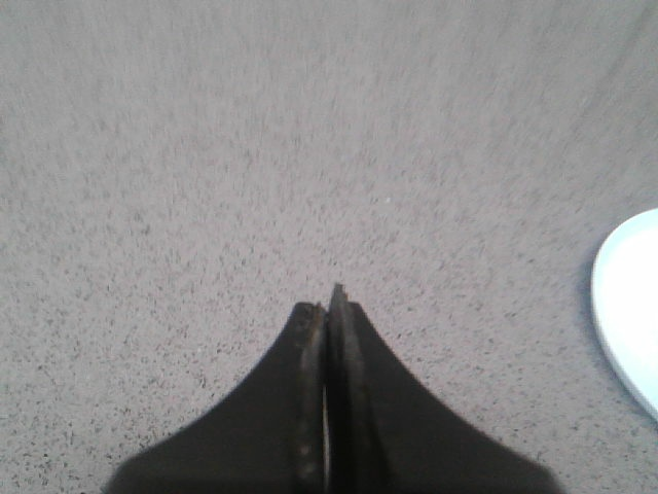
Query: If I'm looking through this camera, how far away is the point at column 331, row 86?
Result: Depth: 46.4 cm.
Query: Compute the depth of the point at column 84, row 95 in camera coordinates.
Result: It's about 44.4 cm away.
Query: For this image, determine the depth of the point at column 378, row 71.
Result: 48.0 cm or so.
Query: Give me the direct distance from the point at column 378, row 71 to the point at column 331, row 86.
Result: I get 5.1 cm.
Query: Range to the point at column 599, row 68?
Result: Around 49.4 cm.
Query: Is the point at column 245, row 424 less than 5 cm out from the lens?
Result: no
